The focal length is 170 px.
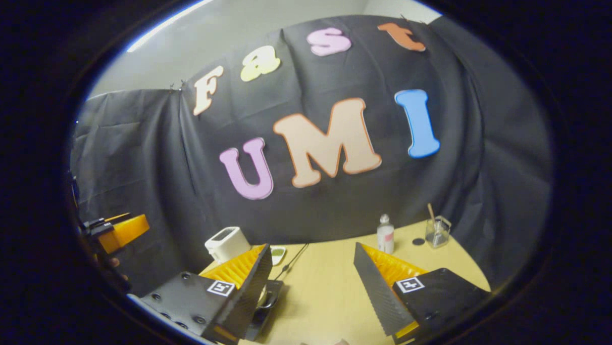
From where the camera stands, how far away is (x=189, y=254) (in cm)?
71.3

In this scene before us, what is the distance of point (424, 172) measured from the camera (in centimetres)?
52.3

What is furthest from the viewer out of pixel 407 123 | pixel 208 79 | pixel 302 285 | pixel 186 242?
pixel 186 242

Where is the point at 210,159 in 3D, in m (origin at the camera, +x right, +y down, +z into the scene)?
(-0.479, -0.077, 0.710)

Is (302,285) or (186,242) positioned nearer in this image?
(302,285)

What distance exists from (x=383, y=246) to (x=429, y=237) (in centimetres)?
18.9

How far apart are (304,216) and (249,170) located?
34.1cm

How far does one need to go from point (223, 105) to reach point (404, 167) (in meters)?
0.858

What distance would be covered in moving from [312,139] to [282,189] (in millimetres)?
273

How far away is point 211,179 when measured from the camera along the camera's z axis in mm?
719

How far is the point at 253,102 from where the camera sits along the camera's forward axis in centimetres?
63.5

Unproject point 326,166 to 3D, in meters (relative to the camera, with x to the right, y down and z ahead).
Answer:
(0.079, -0.026, 0.617)

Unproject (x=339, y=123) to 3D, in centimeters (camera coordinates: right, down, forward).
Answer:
(12.2, -20.7, 56.9)

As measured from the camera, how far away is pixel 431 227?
41.9 cm

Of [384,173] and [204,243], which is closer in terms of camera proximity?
[384,173]

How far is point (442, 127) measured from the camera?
0.466 meters

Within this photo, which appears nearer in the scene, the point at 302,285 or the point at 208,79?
the point at 302,285

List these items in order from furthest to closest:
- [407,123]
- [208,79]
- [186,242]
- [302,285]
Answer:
1. [186,242]
2. [208,79]
3. [407,123]
4. [302,285]

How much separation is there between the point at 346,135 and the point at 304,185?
0.923 feet

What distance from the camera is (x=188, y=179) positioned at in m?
0.693

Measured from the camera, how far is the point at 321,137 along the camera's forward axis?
0.596 metres

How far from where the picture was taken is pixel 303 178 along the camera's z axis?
2.135ft

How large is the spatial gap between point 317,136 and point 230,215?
64.1 centimetres
